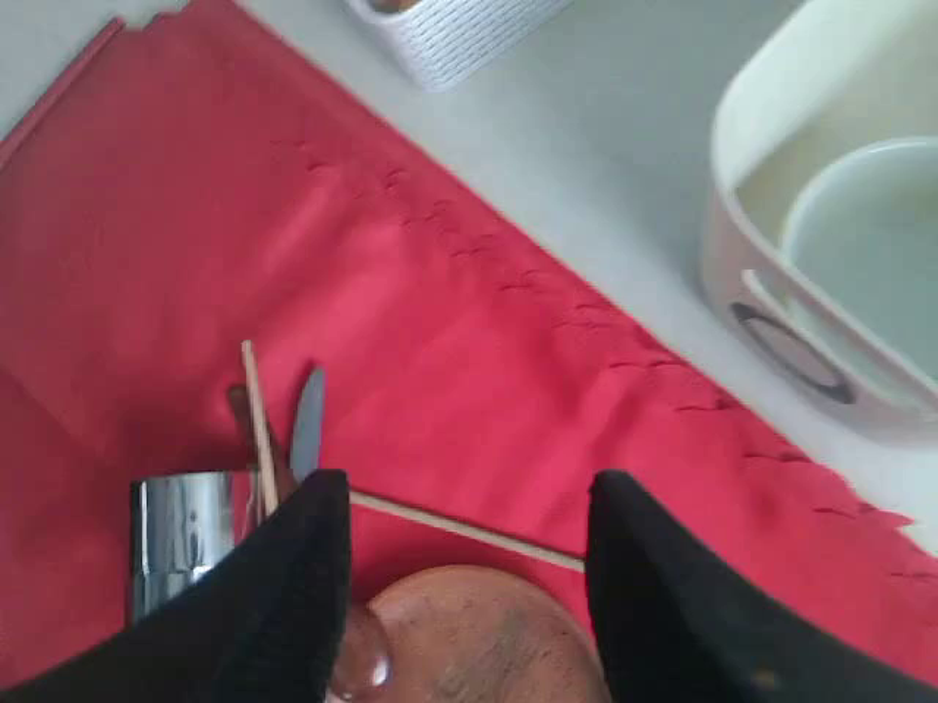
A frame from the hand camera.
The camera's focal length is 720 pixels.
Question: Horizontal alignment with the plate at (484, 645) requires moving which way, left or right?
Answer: Right, that's it.

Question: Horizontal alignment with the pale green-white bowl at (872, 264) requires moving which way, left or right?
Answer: Right, that's it.

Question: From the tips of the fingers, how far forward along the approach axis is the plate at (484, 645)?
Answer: 178 millimetres in the pointing direction.

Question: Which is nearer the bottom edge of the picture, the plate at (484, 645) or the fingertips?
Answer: The plate at (484, 645) is closer to the bottom edge than the fingertips.

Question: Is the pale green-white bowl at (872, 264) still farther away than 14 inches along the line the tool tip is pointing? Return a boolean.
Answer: false

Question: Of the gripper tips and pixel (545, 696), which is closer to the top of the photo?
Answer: The gripper tips are nearer the top of the photo than pixel (545, 696).

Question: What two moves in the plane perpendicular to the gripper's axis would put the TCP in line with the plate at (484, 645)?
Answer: It's 11 millimetres right and 202 millimetres down in the gripper's frame.

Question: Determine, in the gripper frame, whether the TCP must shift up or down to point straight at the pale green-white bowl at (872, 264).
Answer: It's down.

